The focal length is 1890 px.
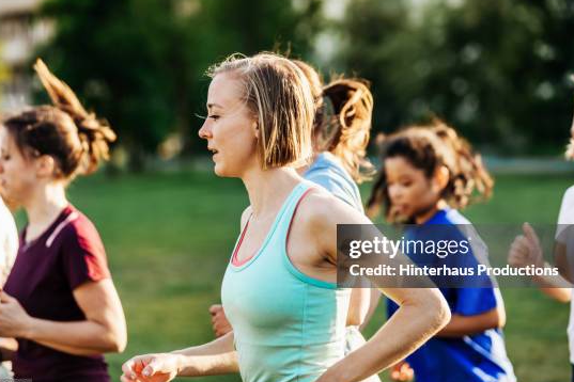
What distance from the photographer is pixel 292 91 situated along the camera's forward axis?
5.23 metres

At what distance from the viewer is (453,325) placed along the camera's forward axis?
7951mm

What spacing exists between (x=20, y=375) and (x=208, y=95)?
7.96ft

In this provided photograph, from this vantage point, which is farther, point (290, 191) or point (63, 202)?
point (63, 202)

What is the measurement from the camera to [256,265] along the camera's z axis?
16.9 feet

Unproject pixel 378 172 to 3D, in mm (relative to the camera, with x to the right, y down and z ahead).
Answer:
(482, -98, 9893)

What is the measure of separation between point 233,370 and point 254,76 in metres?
1.16

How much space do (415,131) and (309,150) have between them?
4.28 m

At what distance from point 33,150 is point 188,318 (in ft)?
46.0

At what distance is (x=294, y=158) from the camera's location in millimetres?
5324

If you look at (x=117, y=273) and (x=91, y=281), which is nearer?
(x=91, y=281)

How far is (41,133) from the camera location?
26.0 ft

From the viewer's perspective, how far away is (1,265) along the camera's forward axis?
27.3 feet

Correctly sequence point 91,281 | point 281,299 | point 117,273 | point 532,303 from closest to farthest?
1. point 281,299
2. point 91,281
3. point 532,303
4. point 117,273

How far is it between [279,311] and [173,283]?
74.6ft

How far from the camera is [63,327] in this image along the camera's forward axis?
7135 millimetres

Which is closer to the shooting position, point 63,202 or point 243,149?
point 243,149

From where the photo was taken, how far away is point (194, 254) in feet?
112

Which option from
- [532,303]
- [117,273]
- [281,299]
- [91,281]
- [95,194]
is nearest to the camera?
[281,299]

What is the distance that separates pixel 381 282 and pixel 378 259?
0.33 ft

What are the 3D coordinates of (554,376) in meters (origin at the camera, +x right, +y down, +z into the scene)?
(2.25, 1.56, 15.89)

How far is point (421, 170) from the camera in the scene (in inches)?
363

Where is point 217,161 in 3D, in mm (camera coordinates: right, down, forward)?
(-197, -83, 5358)
